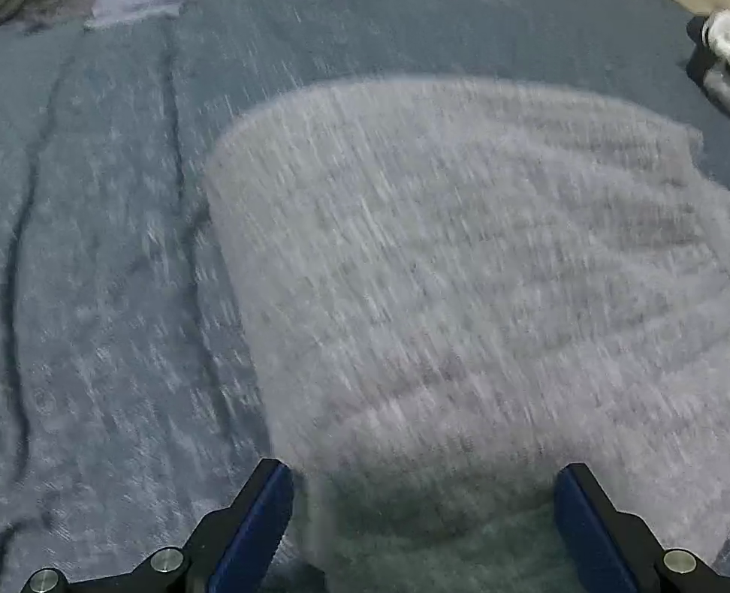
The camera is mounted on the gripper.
**If you measured from the camera, how much farther would pixel (x=351, y=19) be than pixel (x=388, y=185) (centimetres)?**
26.1 cm, approximately.

**Pixel (x=437, y=1) from pixel (x=319, y=429), distance (centimetres)?**
I get 51.9 cm.

**Can you see whether pixel (x=667, y=87) or pixel (x=88, y=103) is farther from the camera?**
Farther: pixel (x=667, y=87)

**Please tell me the depth of pixel (x=511, y=43) as seen from the camera. Measure in centimetres.**
It's 39.7 cm away.

